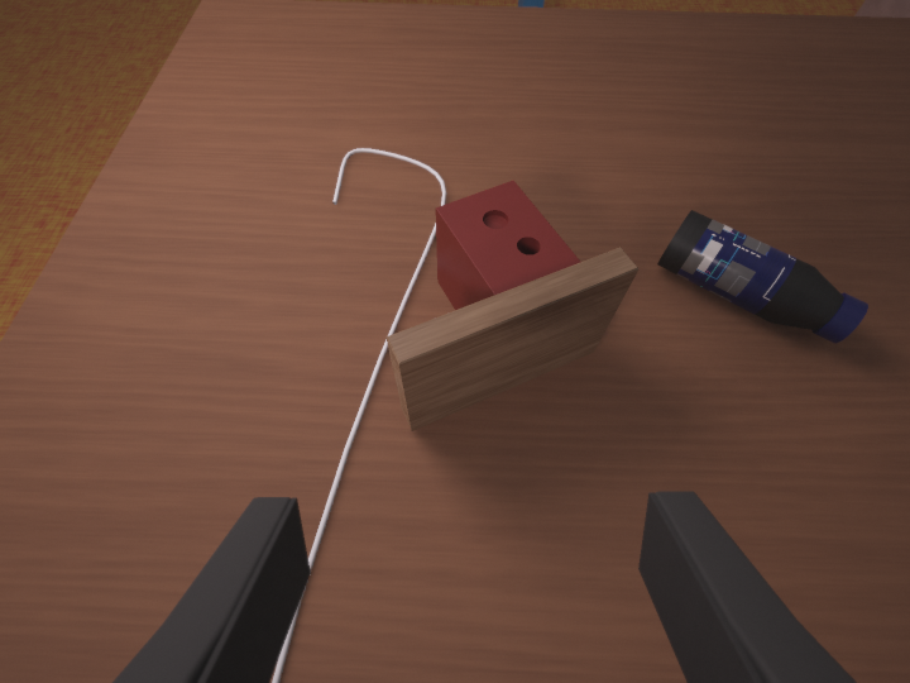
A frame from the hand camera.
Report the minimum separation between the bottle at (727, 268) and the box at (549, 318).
0.077 metres
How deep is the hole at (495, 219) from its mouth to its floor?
0.004 metres
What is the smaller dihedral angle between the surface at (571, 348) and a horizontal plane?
90 deg
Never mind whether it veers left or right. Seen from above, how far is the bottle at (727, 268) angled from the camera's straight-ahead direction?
55 deg
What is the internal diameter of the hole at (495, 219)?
0.015 metres
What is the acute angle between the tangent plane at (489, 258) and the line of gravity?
90 deg
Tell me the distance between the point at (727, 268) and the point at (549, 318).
0.151 metres
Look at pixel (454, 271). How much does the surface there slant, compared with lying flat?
90 deg
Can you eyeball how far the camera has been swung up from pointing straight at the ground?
30 deg
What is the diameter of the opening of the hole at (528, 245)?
0.013 metres
